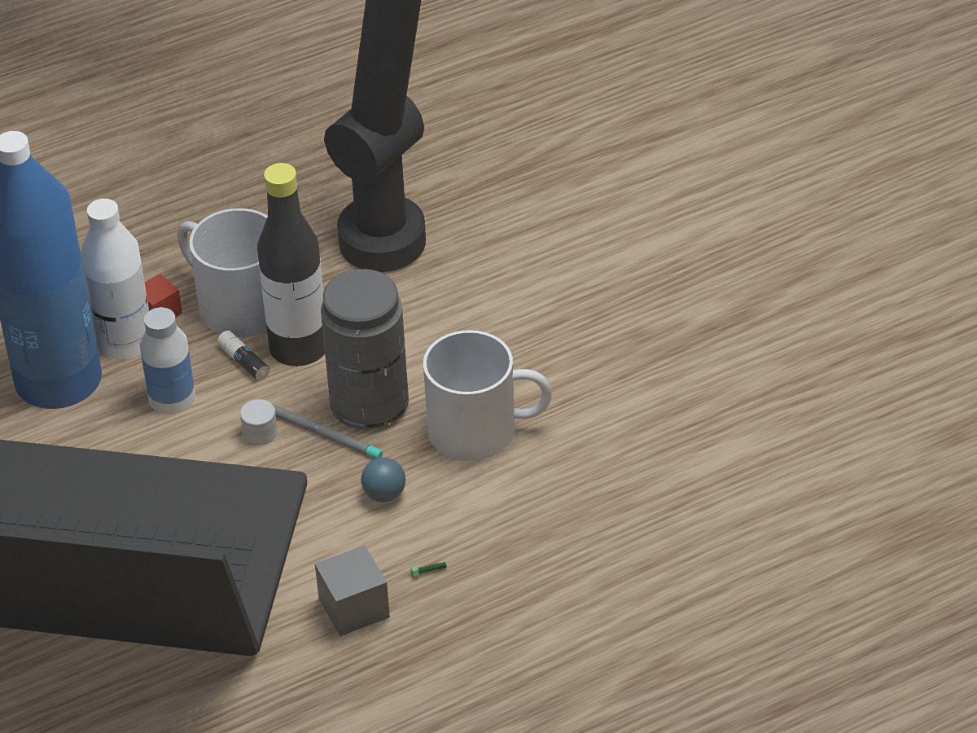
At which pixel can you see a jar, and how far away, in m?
(365, 349), 2.655 m

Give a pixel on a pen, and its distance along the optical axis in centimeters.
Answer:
(327,432), 272.8 centimeters

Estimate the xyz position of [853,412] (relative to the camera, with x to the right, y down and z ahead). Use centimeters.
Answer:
(35.7, 4.5, 273.9)

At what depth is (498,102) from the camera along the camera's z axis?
3.084m

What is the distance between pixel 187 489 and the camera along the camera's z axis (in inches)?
105.38

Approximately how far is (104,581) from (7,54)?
928 mm

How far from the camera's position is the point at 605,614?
101.18 inches

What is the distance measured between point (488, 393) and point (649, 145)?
0.492 metres

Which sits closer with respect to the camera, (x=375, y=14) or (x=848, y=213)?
(x=375, y=14)

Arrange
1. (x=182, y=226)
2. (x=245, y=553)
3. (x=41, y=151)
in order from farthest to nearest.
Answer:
(x=41, y=151) > (x=182, y=226) > (x=245, y=553)

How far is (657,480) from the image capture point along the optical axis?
8.807ft

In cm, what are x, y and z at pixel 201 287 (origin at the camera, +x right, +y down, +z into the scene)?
(-28.8, -7.9, 281.2)

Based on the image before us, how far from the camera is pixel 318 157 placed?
302.8 cm

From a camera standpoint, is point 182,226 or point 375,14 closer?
point 375,14

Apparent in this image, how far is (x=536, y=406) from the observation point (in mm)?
2710

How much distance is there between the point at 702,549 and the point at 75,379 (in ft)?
2.104

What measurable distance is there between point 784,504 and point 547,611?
0.259 meters

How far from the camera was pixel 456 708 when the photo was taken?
2499 mm

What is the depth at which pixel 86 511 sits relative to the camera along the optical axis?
266.1cm
